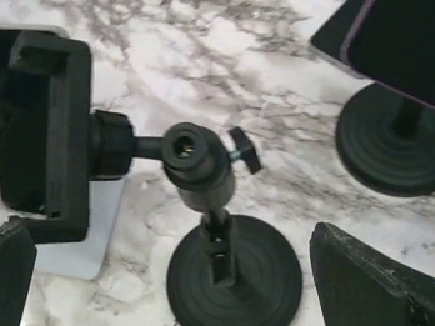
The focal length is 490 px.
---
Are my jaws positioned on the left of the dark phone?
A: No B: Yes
A
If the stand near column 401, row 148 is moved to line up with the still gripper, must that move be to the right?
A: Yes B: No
B
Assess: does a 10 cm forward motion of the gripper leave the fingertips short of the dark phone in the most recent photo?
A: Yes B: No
B
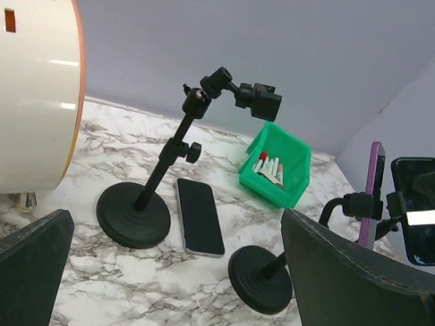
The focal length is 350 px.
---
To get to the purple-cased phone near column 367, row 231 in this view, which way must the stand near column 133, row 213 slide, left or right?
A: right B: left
A
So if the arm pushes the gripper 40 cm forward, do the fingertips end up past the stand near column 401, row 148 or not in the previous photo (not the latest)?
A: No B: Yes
B
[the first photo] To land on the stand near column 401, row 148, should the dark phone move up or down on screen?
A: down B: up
A
